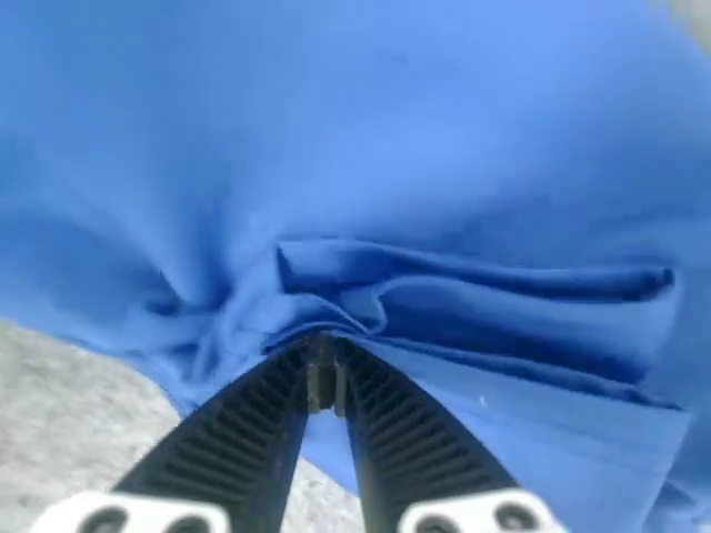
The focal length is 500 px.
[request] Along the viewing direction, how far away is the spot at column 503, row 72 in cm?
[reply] 10.1 cm
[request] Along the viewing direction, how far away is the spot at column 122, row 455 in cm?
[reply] 16.0 cm
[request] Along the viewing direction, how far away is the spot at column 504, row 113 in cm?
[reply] 10.6 cm
